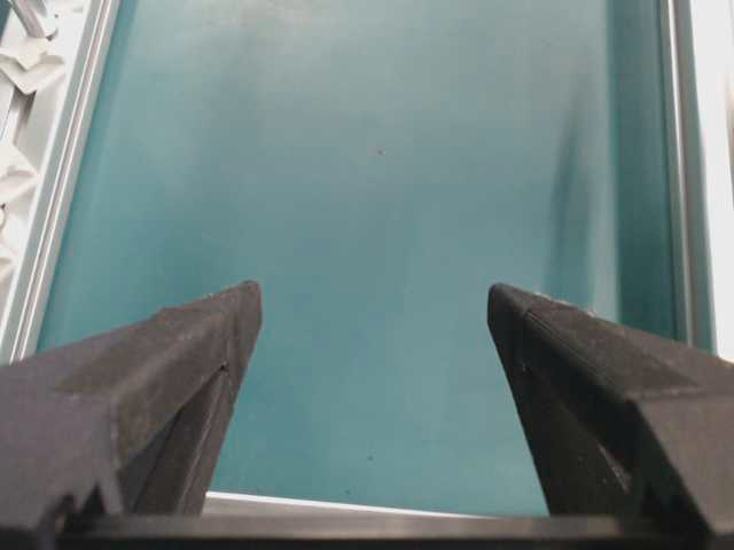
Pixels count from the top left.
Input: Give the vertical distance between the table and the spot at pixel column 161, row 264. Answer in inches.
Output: Its height is 0.0 inches.
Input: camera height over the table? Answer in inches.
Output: The camera is at 10.5 inches.
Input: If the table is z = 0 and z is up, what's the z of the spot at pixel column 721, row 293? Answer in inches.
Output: It's 1.0 inches up.
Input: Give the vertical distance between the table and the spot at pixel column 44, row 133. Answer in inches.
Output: Its height is 1.2 inches.
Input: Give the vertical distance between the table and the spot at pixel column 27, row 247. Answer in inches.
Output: Its height is 1.1 inches.
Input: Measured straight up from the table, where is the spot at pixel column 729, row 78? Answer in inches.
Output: Its height is 0.7 inches.
